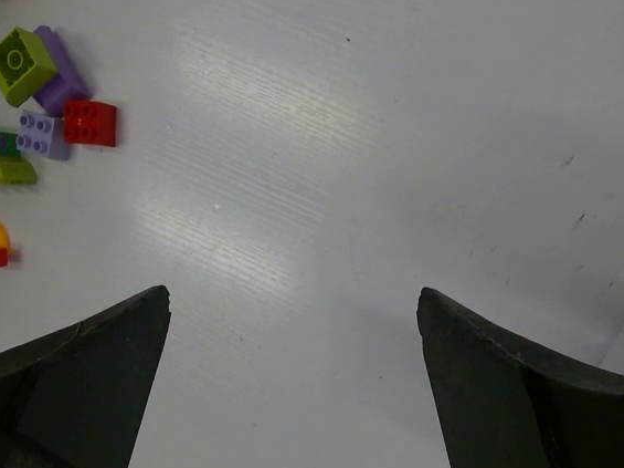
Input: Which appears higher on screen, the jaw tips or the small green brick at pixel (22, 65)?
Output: In the picture, the small green brick at pixel (22, 65) appears higher than the jaw tips.
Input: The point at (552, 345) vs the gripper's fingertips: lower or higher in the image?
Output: The point at (552, 345) is lower in the image.
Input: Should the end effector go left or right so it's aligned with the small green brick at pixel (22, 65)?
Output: For the small green brick at pixel (22, 65), it's left.
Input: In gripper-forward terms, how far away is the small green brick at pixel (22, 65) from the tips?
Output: The small green brick at pixel (22, 65): 21 centimeters.
